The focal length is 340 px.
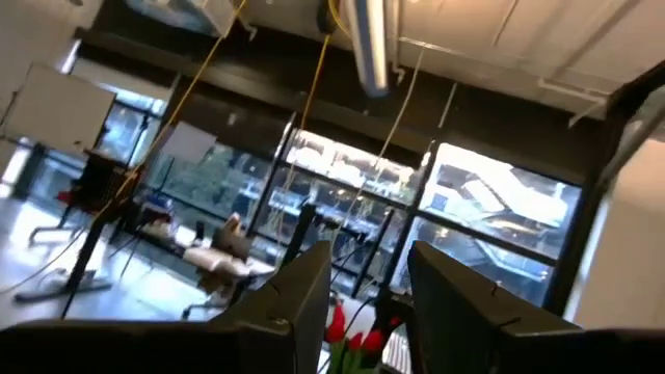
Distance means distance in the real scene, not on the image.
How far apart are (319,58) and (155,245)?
2.48 meters

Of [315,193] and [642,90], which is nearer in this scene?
[642,90]

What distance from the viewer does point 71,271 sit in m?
2.79

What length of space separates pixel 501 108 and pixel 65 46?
192.42 inches

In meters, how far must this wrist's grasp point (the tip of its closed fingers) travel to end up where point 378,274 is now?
3.48

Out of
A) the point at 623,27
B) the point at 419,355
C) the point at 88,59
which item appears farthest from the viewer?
the point at 88,59

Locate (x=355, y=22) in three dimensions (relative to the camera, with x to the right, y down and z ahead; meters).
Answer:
(0.117, -0.974, 1.940)

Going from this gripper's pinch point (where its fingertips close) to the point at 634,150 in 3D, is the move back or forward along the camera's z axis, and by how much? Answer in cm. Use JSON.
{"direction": "forward", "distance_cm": 56.6}

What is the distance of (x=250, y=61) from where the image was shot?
369.1 cm

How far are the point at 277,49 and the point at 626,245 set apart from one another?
377.6 centimetres

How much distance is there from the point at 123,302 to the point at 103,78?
2.62 metres

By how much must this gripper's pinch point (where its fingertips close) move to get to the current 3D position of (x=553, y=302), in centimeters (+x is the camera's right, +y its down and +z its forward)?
(47.5, 23.1, 63.3)

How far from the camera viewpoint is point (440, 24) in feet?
9.09

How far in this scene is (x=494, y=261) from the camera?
336.9cm

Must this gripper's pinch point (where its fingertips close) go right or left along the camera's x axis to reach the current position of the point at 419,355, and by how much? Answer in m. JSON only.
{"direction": "right", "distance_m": 0.158}

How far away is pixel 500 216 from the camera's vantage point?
3.37 m

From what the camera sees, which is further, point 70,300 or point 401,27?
point 401,27

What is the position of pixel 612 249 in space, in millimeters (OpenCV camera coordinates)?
(2356, 505, 2834)

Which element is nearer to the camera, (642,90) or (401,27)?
(642,90)

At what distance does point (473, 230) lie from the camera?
339.4cm

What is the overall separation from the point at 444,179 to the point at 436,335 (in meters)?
3.55

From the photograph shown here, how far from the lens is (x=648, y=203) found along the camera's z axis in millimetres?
2791

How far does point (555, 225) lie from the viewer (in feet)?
10.80

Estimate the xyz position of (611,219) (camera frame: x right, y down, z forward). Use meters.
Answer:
(2.370, 0.251, 2.862)

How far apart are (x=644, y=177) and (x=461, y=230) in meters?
1.55

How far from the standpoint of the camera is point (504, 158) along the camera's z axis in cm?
325.6

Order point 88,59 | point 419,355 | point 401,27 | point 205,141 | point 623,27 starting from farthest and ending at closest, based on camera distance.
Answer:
point 88,59 → point 205,141 → point 401,27 → point 623,27 → point 419,355
